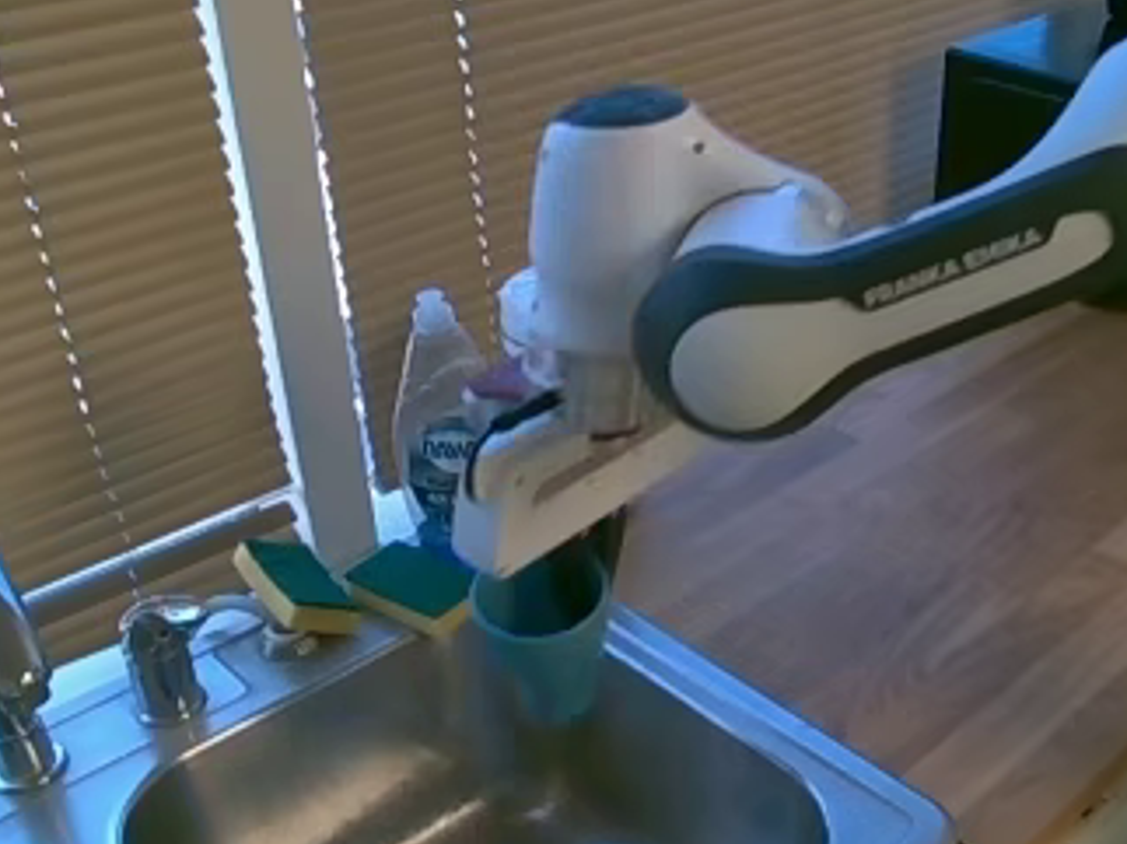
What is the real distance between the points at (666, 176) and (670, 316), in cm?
9.6
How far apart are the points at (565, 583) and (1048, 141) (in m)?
0.416
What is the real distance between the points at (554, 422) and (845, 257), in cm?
22.2
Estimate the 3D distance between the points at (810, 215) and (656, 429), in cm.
19.7
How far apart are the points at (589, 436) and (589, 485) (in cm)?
3.6
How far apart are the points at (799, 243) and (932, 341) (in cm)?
8.6
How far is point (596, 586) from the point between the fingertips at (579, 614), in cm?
3.2
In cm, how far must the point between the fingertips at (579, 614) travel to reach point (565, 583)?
3.4
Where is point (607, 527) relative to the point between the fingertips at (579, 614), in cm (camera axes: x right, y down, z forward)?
2.0, -6.0, -4.2
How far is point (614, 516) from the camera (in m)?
0.879
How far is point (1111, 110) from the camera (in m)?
0.638
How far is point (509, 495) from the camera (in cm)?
76.9
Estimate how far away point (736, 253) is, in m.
0.666
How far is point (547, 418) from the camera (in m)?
0.792
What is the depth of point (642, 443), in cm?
85.6
